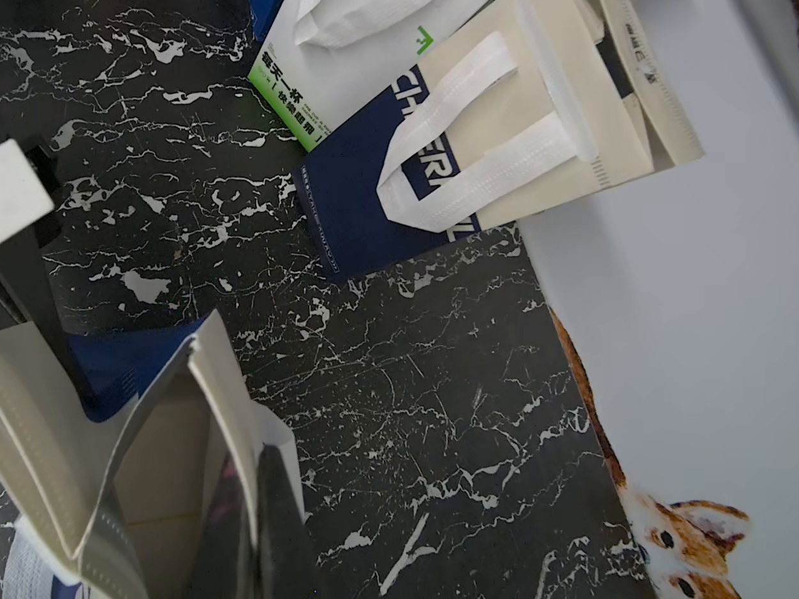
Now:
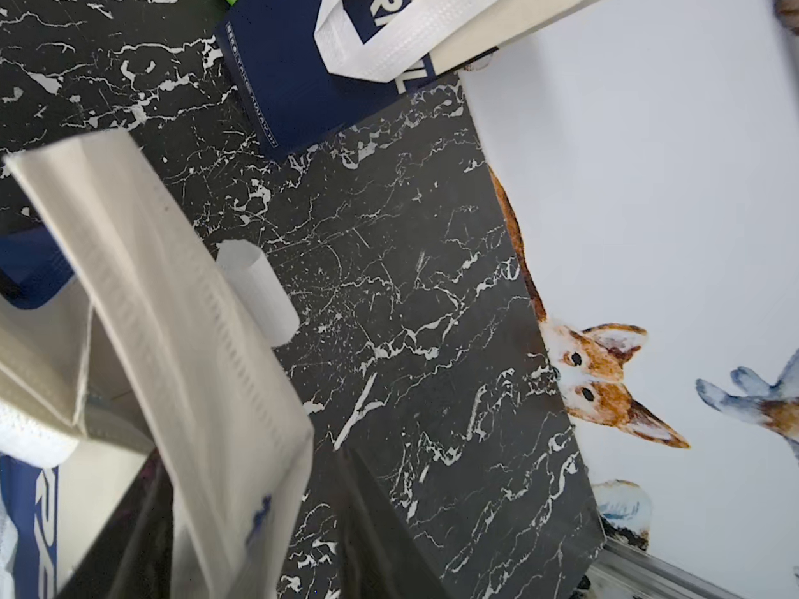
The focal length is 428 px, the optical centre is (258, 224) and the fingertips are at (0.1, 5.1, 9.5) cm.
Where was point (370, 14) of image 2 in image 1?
[425, 176]
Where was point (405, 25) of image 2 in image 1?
[454, 190]
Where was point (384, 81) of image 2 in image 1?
[436, 232]
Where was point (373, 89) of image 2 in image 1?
[427, 236]
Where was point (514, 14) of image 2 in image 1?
[546, 192]
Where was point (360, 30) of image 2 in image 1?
[416, 190]
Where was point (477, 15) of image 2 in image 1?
[515, 189]
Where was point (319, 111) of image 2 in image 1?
[378, 249]
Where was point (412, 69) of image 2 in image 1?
[461, 224]
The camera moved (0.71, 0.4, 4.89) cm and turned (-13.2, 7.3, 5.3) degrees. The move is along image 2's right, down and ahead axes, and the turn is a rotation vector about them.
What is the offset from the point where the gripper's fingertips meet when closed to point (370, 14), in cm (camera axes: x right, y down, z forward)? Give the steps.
Same point in image 1: (425, 176)
Lens distortion: small, but non-square pixels can throw off triangulation
Depth by eye ≈ 24.4 cm
Right of the camera ≈ 6.4 cm
Down from the camera ≈ -11.2 cm
Offset = (right, down, depth) - fingertips = (6.4, -11.2, 24.4) - (0.1, 5.1, 9.5) = (6.3, -16.3, 14.9) cm
Between the fingers? no
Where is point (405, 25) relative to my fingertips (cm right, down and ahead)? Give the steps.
Same point in image 1: (454, 190)
Lens distortion: small, but non-square pixels can throw off triangulation
Depth by eye ≈ 22.7 cm
Right of the camera ≈ 7.8 cm
Down from the camera ≈ -9.8 cm
Offset = (right, down, depth) - fingertips = (7.8, -9.8, 22.7) - (0.1, 5.1, 9.5) = (7.7, -14.9, 13.2) cm
Between the fingers? no
